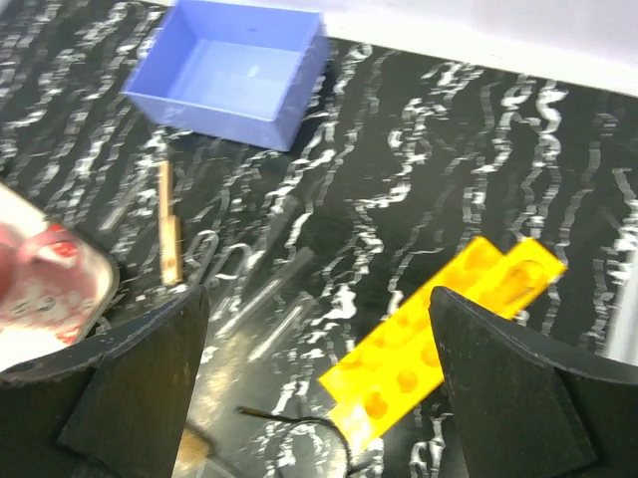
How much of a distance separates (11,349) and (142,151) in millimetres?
314

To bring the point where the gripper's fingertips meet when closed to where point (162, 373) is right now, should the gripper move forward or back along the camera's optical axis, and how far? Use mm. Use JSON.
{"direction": "back", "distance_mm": 43}

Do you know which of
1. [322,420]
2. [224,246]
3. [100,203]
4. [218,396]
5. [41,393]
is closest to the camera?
[41,393]

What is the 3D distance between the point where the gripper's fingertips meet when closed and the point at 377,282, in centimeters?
30.0

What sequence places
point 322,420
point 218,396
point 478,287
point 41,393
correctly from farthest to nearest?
point 218,396 → point 322,420 → point 478,287 → point 41,393

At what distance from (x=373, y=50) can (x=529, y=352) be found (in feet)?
1.801

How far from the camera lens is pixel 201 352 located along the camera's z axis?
0.141 metres

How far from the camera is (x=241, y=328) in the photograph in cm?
45.6

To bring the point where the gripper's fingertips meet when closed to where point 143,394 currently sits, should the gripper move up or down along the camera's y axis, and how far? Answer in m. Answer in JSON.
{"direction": "down", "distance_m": 0.018}

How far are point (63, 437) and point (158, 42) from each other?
0.596 meters

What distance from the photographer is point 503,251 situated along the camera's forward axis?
0.425 metres

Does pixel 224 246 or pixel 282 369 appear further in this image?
pixel 224 246

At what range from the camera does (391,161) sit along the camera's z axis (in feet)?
1.593

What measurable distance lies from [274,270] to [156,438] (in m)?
0.370

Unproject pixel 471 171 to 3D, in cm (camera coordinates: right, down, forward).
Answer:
(17.5, -8.5, 46.1)

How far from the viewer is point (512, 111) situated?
47.5 centimetres

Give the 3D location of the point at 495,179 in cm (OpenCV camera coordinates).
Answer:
(20.1, -7.4, 45.2)

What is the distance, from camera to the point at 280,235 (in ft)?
1.586

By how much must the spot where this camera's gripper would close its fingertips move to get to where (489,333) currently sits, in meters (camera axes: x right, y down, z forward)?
(0.043, 0.003, -0.054)

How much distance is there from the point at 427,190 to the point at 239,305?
0.261m

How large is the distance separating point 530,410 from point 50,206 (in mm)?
670

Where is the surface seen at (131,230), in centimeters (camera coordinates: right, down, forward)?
(-26.2, -1.7, 53.0)

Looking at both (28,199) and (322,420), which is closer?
(322,420)

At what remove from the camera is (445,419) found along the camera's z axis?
0.385 m

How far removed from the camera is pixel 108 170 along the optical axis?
57.1 centimetres

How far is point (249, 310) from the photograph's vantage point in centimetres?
46.1

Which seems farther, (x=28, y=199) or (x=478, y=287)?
(x=28, y=199)
